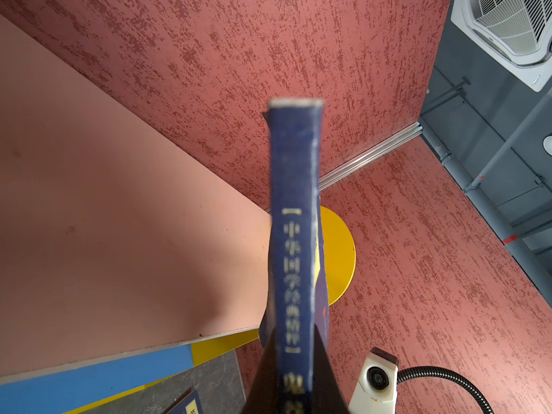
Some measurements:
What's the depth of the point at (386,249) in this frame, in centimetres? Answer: About 79.2cm.
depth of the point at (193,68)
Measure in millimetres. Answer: About 427mm.
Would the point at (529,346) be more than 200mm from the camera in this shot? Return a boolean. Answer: True
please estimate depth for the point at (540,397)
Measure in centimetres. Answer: About 55.2cm.
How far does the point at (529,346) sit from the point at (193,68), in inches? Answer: About 40.6in.
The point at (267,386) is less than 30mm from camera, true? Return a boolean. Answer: False
